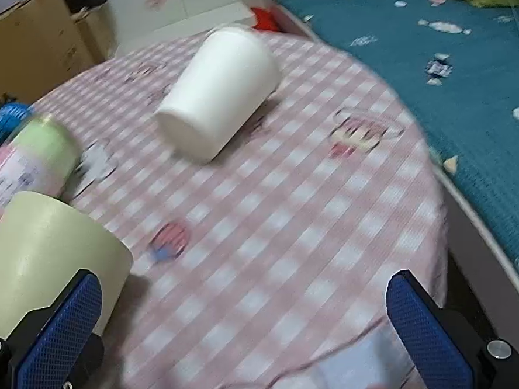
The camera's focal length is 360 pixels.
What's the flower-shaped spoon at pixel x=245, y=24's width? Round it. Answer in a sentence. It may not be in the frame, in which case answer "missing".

missing

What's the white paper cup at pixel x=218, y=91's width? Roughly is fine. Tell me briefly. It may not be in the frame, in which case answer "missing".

Something like 62 millimetres.

